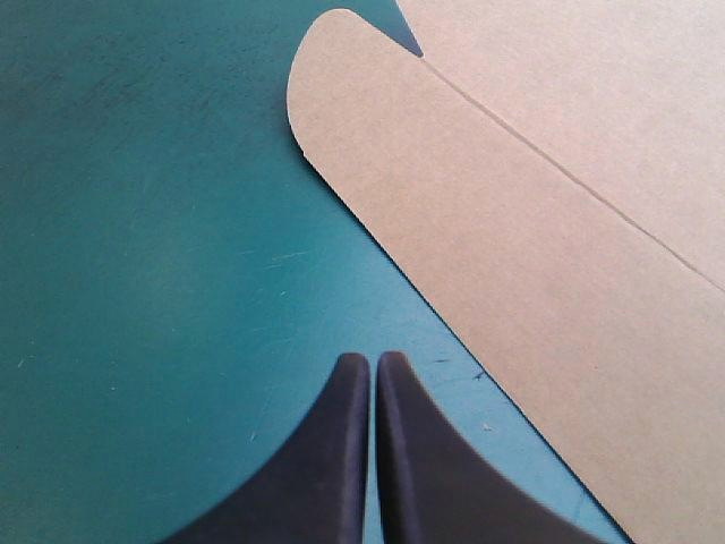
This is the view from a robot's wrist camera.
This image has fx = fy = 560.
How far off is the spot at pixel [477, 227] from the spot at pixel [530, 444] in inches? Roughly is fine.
5 inches

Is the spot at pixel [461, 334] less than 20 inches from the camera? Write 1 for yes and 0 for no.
1

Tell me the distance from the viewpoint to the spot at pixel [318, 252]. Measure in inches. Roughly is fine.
13 inches

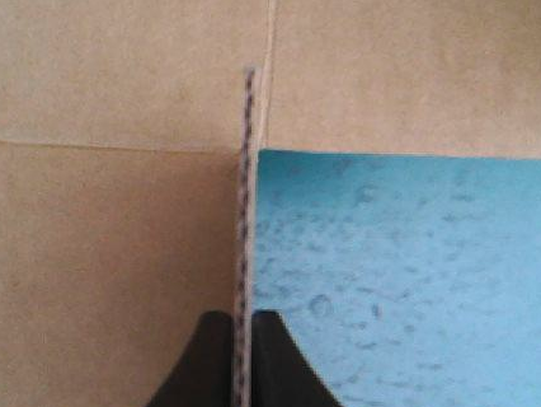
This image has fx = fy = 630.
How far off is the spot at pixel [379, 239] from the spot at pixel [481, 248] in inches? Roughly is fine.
2 inches

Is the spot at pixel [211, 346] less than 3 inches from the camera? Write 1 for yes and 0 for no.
0

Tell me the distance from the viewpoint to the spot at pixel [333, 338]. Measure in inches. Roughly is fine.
10 inches

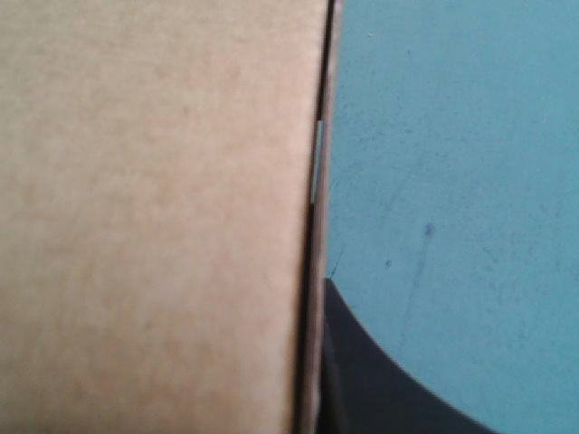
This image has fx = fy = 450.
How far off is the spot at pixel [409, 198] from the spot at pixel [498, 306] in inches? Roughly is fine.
4 inches

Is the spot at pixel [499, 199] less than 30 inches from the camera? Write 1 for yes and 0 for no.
1

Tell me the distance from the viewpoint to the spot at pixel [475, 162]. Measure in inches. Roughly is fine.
13 inches

